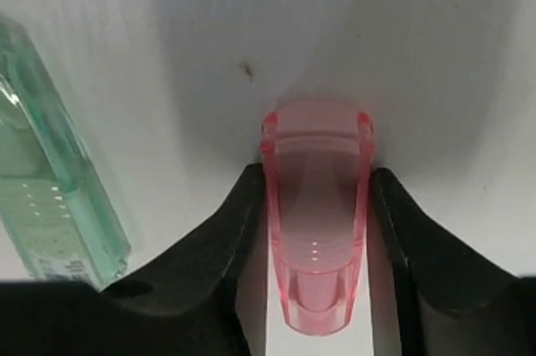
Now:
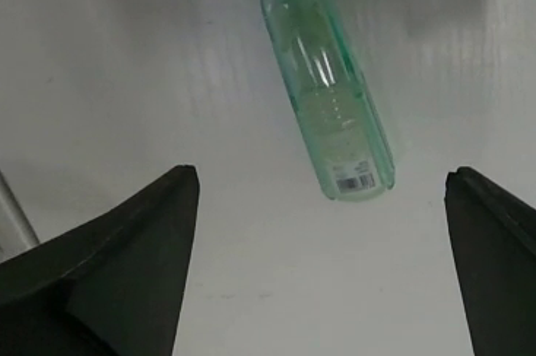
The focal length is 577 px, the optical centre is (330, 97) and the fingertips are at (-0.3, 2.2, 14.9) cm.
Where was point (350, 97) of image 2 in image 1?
[61, 191]
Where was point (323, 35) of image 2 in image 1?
[22, 116]
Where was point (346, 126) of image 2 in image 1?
[55, 222]
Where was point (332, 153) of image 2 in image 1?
[37, 247]
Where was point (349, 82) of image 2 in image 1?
[60, 176]
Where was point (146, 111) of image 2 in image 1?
out of view
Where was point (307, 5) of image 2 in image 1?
out of view
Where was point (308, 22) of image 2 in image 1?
[1, 97]
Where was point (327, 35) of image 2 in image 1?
[29, 116]
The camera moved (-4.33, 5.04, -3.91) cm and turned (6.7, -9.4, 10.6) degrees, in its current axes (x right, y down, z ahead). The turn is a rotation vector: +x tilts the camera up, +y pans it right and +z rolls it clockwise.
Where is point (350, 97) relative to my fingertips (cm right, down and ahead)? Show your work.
Match in image 1: (61, 191)
Lens distortion: small
Without the rotation = (61, 191) rotated by (-6.7, 9.4, -10.6) degrees = (189, 293)
Shift in y = 293 - 97 = 196 px
Pixels from centre = 293 - 97 = 196 px
Depth = (focal length · move down - pixels from centre · move ahead) / shift = (577 · 5.04 - 196 · (-3.91)) / 196 = (2908.08 - (-766.36)) / 196 = 3674.44 / 196 = 18.7 cm
Right of the camera = (x - centre x) · depth / focal length = (350 - 330) · 18.7 / 577 = 0.6 cm
Down from the camera = (y - centre y) · depth / focal length = (97 - 97) · 18.7 / 577 = 0.0 cm
Offset = (right, down, depth) - fingertips = (0.6, 0.0, 18.7) - (-0.3, 2.2, 14.9) = (0.9, -2.2, 3.8) cm
Is that point where the fingertips would close? no
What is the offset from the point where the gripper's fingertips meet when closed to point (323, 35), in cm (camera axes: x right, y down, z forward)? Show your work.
Match in image 1: (22, 116)
Lens distortion: small
Without the rotation = (22, 116) rotated by (-6.7, 9.4, -10.6) degrees = (145, 225)
Shift in y = 225 - 35 = 190 px
Pixels from centre = 225 - 97 = 128 px
Depth = (focal length · move down - pixels from centre · move ahead) / shift = (577 · 5.04 - 128 · (-3.91)) / 190 = (2908.08 - (-500.48)) / 190 = 3408.56 / 190 = 17.9 cm
Right of the camera = (x - centre x) · depth / focal length = (323 - 330) · 17.9 / 577 = -0.2 cm
Down from the camera = (y - centre y) · depth / focal length = (35 - 97) · 17.9 / 577 = -1.9 cm
Offset = (right, down, depth) - fingertips = (-0.2, -1.9, 17.9) - (-0.3, 2.2, 14.9) = (0.1, -4.1, 3.0) cm
Is that point where the fingertips would close? no
